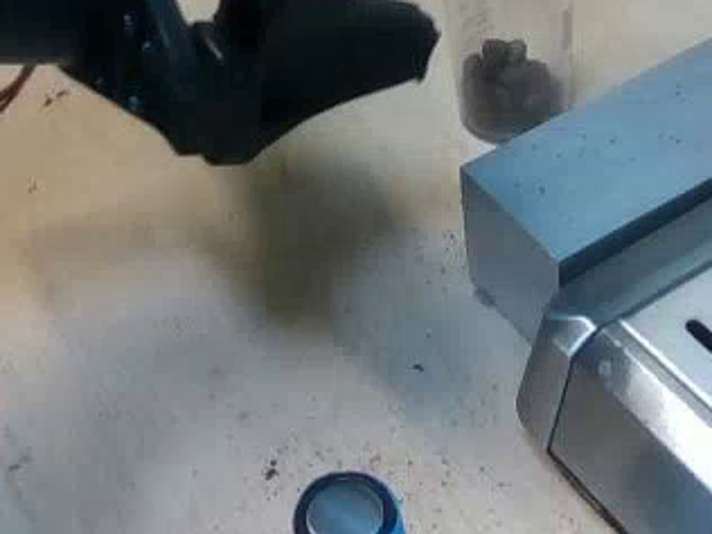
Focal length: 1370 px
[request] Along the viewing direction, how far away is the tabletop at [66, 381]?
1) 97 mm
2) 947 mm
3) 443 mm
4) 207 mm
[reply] 3
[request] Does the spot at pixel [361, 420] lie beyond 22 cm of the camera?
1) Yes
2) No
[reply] 1
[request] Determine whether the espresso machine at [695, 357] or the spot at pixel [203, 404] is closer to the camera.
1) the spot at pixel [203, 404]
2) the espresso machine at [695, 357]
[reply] 2
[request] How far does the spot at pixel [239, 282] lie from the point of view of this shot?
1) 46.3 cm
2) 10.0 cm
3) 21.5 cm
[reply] 1
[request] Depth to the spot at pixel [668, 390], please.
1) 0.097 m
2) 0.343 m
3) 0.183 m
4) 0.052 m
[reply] 2
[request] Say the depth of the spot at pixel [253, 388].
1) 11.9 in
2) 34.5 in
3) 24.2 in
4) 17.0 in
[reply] 4
